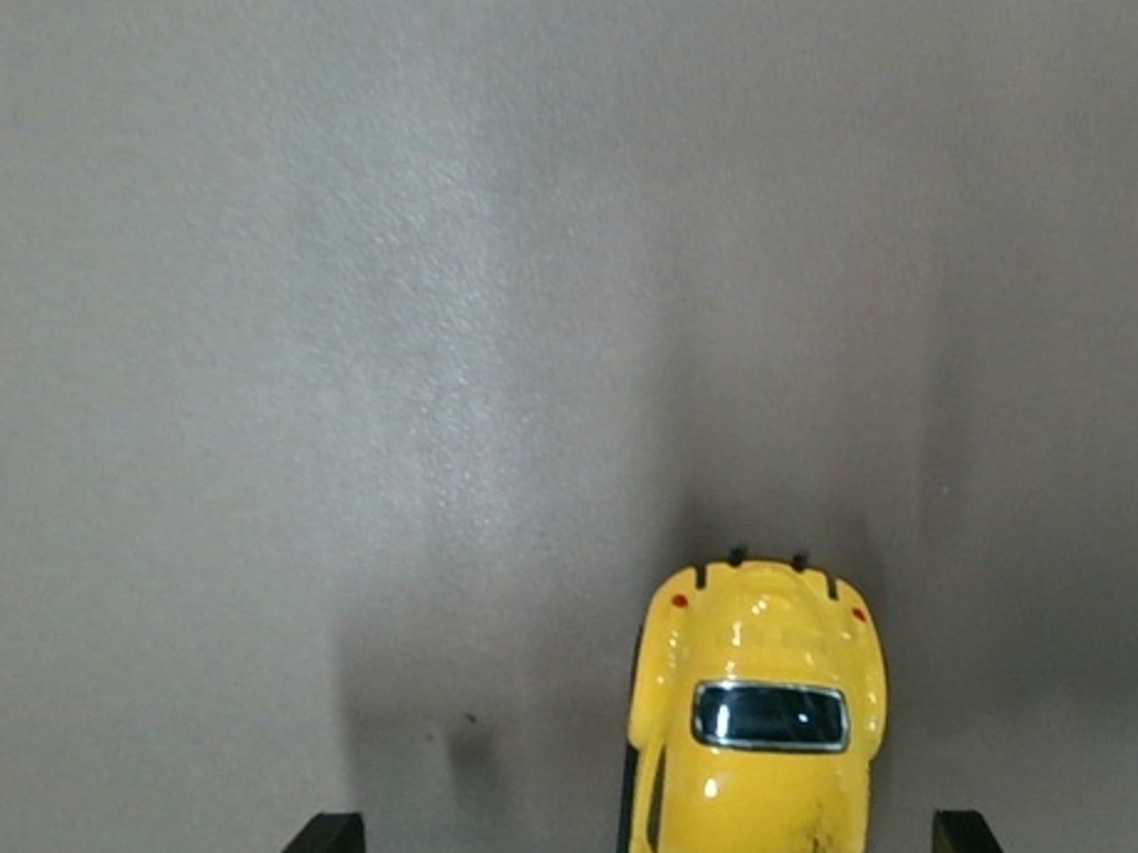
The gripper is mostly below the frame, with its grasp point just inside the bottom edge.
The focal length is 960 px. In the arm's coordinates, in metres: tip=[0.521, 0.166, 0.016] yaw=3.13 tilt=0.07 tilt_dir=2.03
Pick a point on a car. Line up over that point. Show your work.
Car: at (755, 851)
Going straight down, the gripper lands at: (650, 830)
Gap right in the image ≈ 0.017 m
Gap up in the image ≈ 0.005 m (measured parallel to the ground, though from here the point appears below the landing spot)
Image right, in the arm's axes = (cos(yaw), sin(yaw)) = (cos(3.13), sin(3.13)) = (-1.000, 0.012)
Image up, in the arm's axes = (-sin(yaw), cos(yaw)) = (-0.012, -1.000)
Move = gap right · image right + gap up · image up = 0.017 · (-1.000, 0.012) + 0.005 · (-0.012, -1.000) = (-0.017, -0.005) m
Target = tip + move = (0.521, 0.166) + (-0.017, -0.005) = (0.504, 0.161) m
Length of the move = √((-0.017)² + (-0.005)²) = 0.018 m
Lined up to begin with (within 0.02 m)? 0.018 < 0.02, so yes
